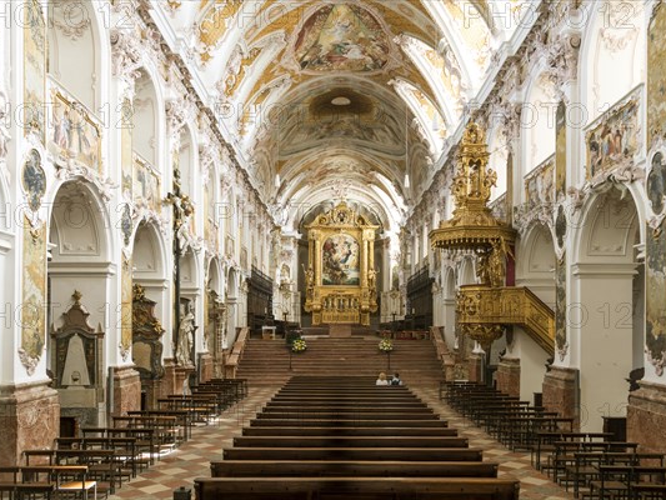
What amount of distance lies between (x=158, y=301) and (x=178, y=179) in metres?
3.23

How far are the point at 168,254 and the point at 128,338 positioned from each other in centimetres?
381

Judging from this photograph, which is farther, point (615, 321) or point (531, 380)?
point (531, 380)

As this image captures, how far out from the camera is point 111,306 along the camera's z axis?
13588mm

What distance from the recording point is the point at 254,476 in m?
7.29

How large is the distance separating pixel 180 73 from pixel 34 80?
9203mm

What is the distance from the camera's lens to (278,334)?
35.3 m

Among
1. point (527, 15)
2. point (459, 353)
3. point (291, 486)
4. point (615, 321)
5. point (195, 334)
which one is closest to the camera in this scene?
point (291, 486)

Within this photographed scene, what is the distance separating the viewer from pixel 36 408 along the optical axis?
973 cm

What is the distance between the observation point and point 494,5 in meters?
18.9

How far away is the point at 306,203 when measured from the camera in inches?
2123

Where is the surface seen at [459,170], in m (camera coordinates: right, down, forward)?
(3.17, -1.99, 18.44)

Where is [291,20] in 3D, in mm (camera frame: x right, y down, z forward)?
(-1428, -7944, 25444)

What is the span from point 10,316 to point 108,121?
5406 millimetres

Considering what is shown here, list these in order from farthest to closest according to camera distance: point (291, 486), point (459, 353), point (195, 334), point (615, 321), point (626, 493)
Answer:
point (459, 353) → point (195, 334) → point (615, 321) → point (626, 493) → point (291, 486)

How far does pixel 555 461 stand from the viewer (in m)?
9.96

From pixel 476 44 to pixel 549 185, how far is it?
7.79m

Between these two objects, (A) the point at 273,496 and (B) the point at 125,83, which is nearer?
(A) the point at 273,496

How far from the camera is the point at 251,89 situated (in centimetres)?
2828

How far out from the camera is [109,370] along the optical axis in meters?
13.4

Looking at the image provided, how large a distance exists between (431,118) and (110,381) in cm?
2139

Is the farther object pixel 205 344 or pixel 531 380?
pixel 205 344

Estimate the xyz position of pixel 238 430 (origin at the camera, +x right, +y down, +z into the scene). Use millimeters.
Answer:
(-1974, 3754, 15274)
